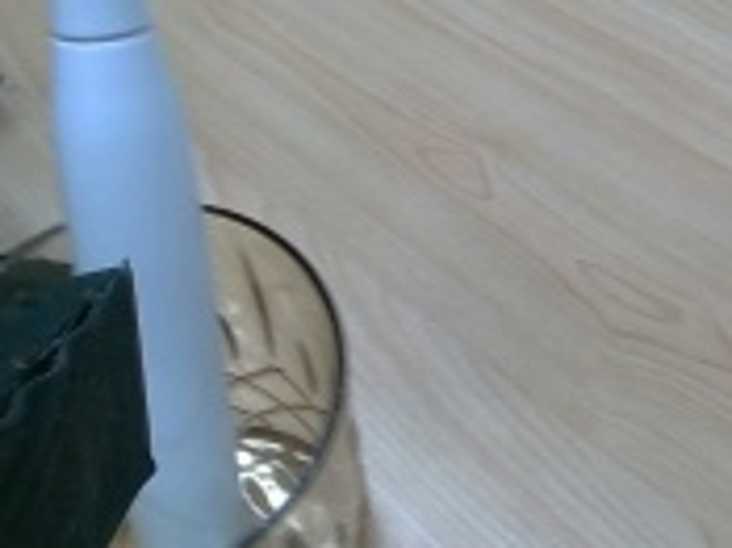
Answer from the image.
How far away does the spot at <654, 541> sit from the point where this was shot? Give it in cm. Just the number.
23.7

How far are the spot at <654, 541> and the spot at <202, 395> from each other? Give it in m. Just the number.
0.131

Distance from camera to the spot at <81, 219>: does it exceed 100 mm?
yes

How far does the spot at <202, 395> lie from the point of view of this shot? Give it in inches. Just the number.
7.1

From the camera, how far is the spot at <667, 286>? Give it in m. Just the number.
0.279

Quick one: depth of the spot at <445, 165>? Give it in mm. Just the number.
311

